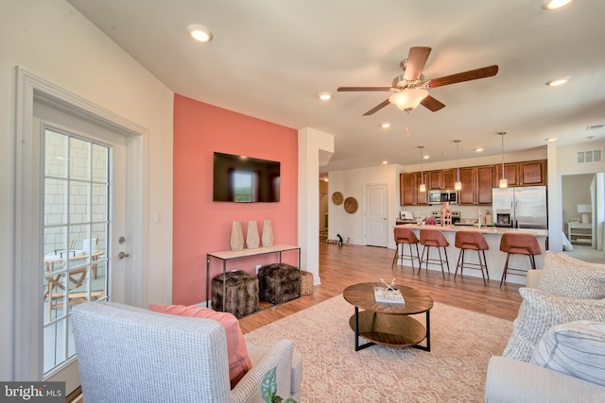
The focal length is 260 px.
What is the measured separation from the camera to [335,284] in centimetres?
428

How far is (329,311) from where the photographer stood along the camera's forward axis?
3.16 metres

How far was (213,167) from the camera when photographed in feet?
10.8

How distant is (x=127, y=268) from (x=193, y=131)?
1.65 m

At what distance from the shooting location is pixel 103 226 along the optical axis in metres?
2.10

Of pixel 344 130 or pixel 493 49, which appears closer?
pixel 493 49

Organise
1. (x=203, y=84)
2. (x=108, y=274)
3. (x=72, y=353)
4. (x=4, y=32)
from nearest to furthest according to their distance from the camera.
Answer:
1. (x=4, y=32)
2. (x=72, y=353)
3. (x=108, y=274)
4. (x=203, y=84)

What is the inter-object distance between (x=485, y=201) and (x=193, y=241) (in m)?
6.84

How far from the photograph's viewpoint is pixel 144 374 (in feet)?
3.00

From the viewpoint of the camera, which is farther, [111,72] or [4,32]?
[111,72]

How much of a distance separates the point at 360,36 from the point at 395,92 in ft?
2.21

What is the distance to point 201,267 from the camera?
3.17 m

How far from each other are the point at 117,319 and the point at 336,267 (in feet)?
15.8

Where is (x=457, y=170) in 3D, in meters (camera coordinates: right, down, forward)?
(4.13, -0.83, 6.99)

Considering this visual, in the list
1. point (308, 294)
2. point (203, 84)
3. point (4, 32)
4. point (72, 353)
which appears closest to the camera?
point (4, 32)

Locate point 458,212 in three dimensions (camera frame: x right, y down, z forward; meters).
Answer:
(4.34, 0.31, 7.27)

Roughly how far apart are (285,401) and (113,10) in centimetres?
232

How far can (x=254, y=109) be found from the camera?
11.2ft

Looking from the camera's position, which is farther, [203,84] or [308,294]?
[308,294]

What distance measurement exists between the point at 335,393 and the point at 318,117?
3171 mm

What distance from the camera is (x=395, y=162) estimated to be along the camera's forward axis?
774cm

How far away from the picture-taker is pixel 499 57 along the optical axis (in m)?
2.22

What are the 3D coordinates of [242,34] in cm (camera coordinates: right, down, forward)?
(-44, -123, 192)
